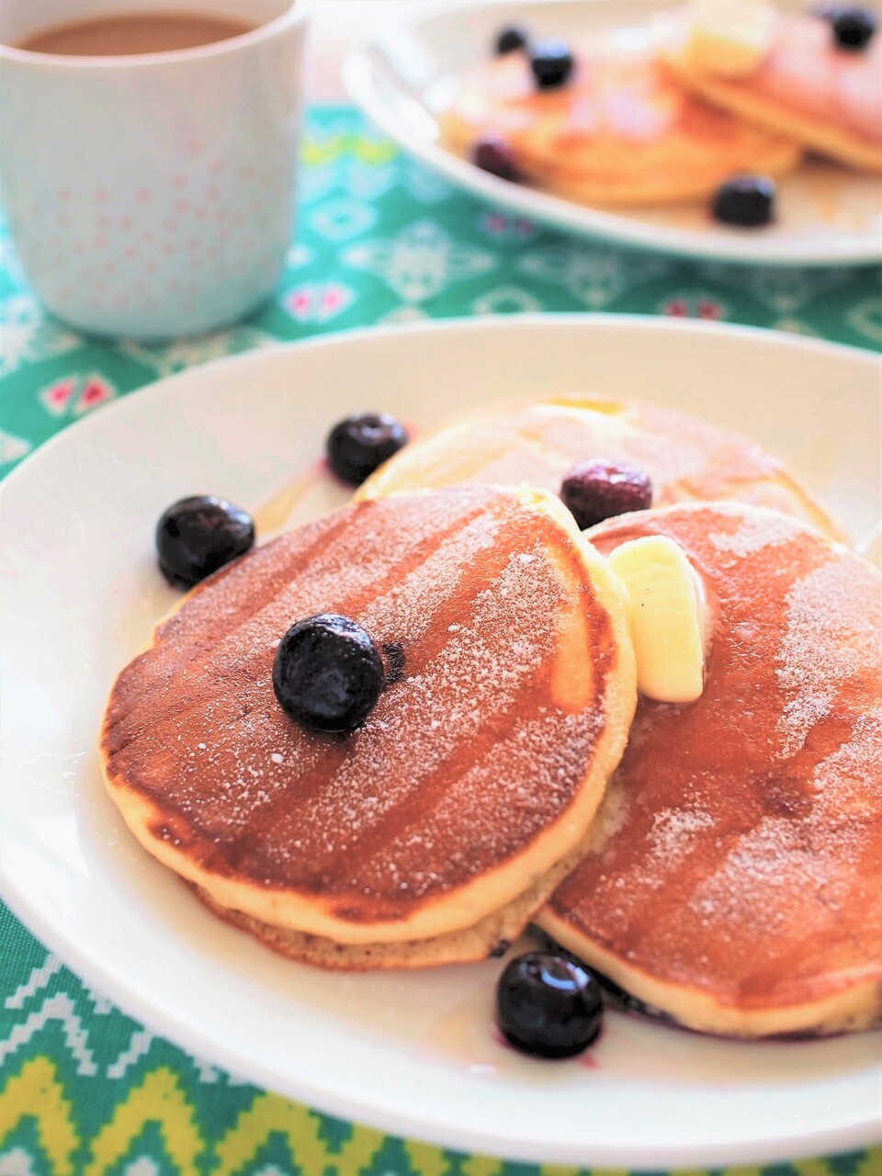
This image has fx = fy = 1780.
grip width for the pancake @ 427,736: 0.07 meters
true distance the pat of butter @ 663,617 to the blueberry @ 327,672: 0.05 meters
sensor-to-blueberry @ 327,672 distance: 0.24 meters
